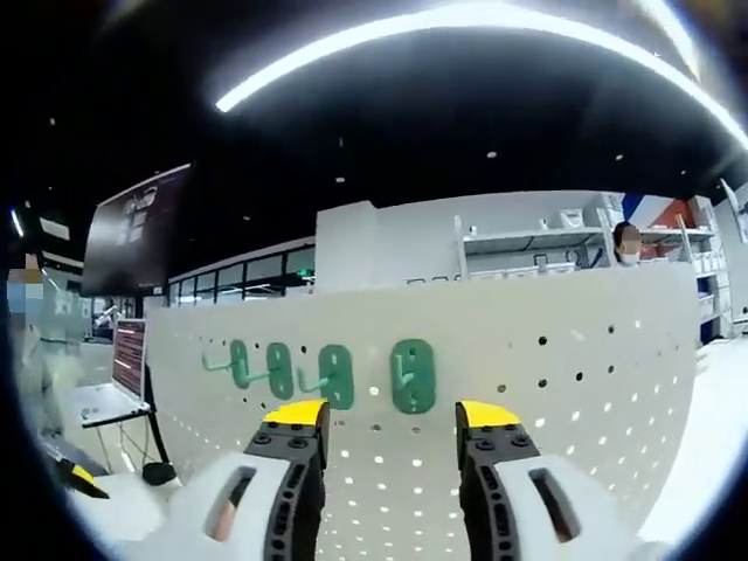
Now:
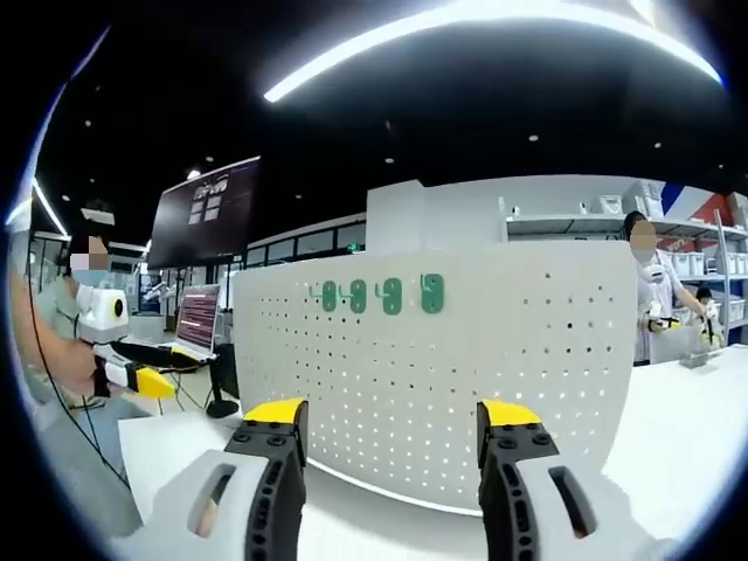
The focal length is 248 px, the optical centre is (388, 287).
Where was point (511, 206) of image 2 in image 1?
[468, 225]
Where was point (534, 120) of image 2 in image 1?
[495, 137]
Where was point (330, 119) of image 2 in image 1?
[282, 135]
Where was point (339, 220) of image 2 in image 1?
[288, 244]
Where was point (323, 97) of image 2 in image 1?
[277, 110]
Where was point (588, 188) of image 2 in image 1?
[548, 204]
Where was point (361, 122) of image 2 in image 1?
[314, 138]
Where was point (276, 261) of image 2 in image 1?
[225, 286]
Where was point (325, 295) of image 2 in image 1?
[235, 363]
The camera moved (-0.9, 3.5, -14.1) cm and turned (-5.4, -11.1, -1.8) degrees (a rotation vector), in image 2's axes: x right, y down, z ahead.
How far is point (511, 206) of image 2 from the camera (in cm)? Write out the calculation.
Match in image 1: (468, 225)
Lens distortion: too large to triangulate
Depth by eye ≈ 244.9 cm
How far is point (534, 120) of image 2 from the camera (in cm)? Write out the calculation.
Match in image 1: (495, 137)
Lens distortion: too large to triangulate
Depth by eye ≈ 162.4 cm
